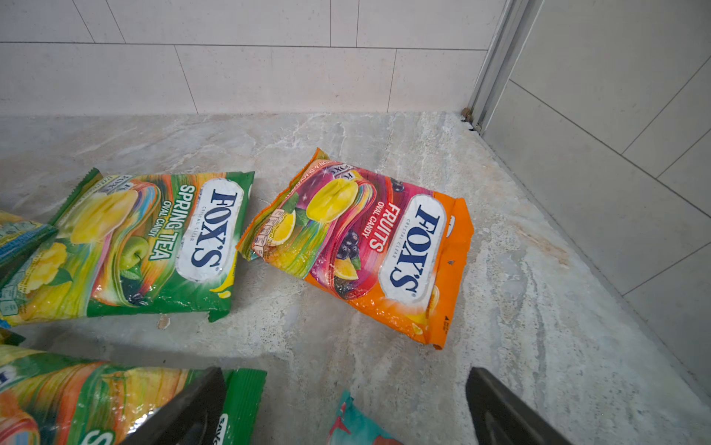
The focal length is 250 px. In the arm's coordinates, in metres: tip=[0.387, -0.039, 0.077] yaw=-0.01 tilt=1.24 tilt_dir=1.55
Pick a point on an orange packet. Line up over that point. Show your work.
Orange packet: pixel (369, 235)
Spot straight below the gripper: (337, 412)
Gap right in the image ≈ 0.023 m
Gap up in the image ≈ 0.101 m
Image right, in the arm's axes = (cos(yaw), sin(yaw)) = (cos(-0.01), sin(-0.01)) = (1.000, -0.010)
Image up, in the arm's axes = (-sin(yaw), cos(yaw)) = (0.010, 1.000)
Move = gap right * image right + gap up * image up = 0.023 * (1.000, -0.010) + 0.101 * (0.010, 1.000) = (0.024, 0.101) m
New position = tip + move = (0.387, -0.039) + (0.024, 0.101) = (0.411, 0.062) m
Length of the move = sqrt(0.024^2 + 0.101^2) = 0.104 m
Lined up already (within 0.02 m)? 0.104 >= 0.02, so no
